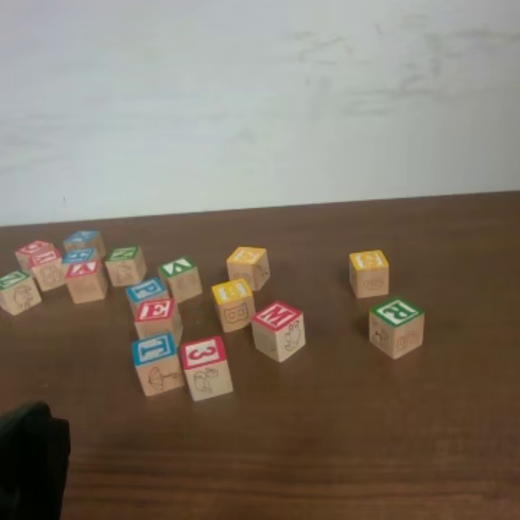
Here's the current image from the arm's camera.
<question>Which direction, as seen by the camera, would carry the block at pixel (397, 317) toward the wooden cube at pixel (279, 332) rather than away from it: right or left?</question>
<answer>left</answer>
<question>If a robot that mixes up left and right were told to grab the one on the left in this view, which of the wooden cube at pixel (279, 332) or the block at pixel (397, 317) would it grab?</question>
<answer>the block</answer>
